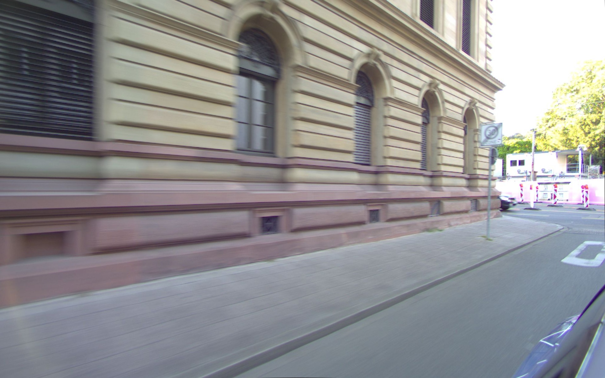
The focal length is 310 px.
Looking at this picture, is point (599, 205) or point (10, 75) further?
point (599, 205)

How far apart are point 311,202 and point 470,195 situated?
818 centimetres

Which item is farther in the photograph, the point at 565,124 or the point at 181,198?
the point at 565,124

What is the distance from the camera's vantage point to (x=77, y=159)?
421 centimetres

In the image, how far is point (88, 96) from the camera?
4.48 m

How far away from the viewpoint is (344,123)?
726cm

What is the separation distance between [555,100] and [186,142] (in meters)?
60.5

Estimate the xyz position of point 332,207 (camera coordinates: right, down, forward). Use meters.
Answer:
(0.73, 0.46, 6.77)

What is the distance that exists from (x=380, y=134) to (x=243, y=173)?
450 cm

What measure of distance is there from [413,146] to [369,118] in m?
1.74

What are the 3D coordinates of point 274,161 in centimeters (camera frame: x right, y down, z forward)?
(-48, -47, 633)

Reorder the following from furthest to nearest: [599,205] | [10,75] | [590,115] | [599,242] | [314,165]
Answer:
[590,115], [599,205], [599,242], [314,165], [10,75]

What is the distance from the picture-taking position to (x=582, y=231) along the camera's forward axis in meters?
10.1

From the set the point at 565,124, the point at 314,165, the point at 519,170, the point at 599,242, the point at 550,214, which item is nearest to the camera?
the point at 314,165

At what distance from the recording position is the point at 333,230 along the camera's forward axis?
268 inches

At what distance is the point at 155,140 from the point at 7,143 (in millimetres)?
1624

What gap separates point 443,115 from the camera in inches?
419

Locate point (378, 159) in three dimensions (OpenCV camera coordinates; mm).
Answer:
(2233, -688, 8753)

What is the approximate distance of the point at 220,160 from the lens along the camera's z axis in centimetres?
522

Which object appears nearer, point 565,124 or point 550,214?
point 550,214

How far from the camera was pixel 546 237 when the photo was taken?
9.20m

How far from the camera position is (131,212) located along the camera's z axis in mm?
4295

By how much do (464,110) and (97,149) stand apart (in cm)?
1280
